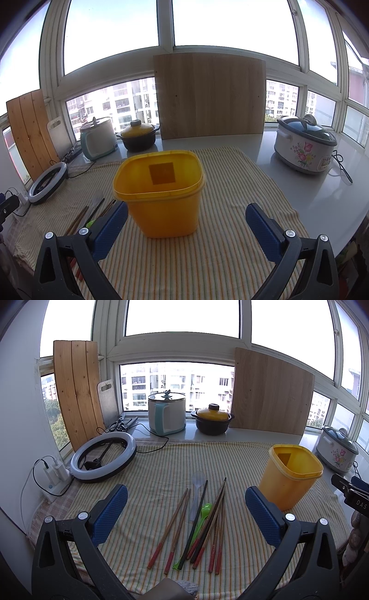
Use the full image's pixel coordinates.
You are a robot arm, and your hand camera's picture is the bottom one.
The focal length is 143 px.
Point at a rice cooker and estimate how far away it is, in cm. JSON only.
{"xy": [167, 413], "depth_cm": 54.1}
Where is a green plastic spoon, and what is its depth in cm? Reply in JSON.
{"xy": [203, 515], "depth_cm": 28.5}
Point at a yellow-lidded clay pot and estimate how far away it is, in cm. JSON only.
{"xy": [213, 419], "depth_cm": 57.6}
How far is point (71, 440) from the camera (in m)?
0.395
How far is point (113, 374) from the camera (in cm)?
61.9
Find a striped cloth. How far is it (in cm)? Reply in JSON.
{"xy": [161, 466], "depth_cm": 42.4}
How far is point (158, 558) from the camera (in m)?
0.196
